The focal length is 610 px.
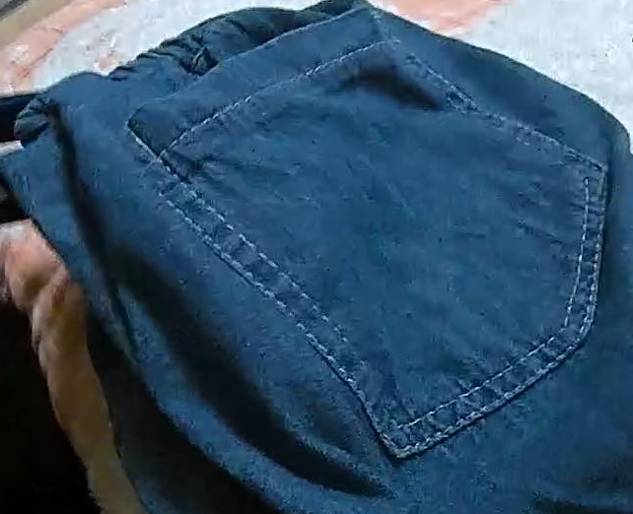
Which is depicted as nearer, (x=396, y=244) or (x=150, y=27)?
(x=396, y=244)

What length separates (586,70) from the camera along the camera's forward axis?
246 millimetres

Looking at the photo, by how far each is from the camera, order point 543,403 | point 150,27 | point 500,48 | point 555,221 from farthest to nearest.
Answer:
point 150,27, point 500,48, point 555,221, point 543,403

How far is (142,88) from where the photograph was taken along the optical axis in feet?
0.548

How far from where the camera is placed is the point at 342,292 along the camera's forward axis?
0.424 feet

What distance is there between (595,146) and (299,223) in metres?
0.079

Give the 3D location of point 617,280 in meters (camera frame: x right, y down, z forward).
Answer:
(0.066, 0.003, 0.122)

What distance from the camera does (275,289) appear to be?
0.416ft

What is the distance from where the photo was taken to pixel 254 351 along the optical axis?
0.389 ft

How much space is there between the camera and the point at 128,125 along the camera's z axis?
153 millimetres

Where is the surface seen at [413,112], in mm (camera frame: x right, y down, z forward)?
(25, -40, 159)

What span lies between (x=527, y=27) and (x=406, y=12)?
0.068 metres

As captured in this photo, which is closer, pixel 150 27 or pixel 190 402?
pixel 190 402

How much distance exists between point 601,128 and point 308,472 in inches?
4.59

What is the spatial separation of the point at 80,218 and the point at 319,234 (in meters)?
0.059

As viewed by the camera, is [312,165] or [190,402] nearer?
[190,402]

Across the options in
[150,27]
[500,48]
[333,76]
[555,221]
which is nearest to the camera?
[555,221]

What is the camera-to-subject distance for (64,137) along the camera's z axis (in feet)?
0.499

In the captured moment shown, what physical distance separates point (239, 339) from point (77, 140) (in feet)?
0.239

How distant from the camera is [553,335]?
0.121m

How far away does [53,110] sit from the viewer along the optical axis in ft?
0.518

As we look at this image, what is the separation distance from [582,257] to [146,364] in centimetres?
10.0

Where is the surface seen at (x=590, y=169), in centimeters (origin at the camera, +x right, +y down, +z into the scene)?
(6.7, -2.5, 14.1)
